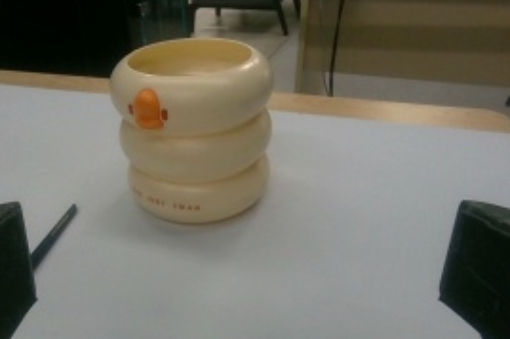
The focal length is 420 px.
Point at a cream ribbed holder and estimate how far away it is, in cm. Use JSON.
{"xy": [189, 84], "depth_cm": 22.5}
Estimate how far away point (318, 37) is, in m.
1.443
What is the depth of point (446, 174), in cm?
30.9
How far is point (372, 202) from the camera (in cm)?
28.9
